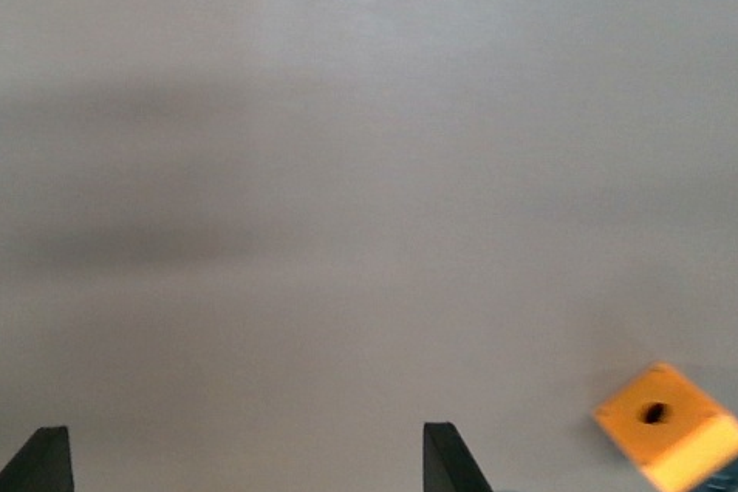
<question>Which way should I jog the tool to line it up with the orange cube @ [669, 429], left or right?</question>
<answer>right</answer>
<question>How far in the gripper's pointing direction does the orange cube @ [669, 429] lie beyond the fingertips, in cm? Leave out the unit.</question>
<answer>26</answer>
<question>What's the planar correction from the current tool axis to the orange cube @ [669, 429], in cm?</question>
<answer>right: 30, then down: 13</answer>
